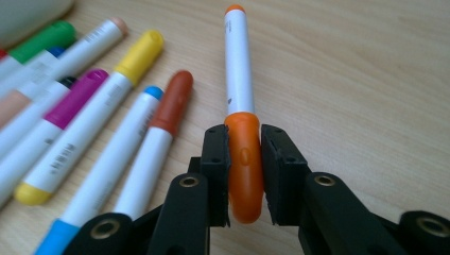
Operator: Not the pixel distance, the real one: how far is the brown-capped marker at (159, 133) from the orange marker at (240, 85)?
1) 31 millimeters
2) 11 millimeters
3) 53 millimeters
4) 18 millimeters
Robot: 3)
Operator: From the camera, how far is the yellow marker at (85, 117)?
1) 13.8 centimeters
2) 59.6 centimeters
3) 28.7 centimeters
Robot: 1)
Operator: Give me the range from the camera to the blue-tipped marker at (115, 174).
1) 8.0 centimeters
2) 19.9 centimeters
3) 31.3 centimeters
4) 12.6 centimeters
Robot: 4)
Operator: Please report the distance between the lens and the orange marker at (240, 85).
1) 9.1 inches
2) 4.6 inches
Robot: 2)
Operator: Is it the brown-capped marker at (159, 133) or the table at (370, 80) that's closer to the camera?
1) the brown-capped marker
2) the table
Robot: 1)
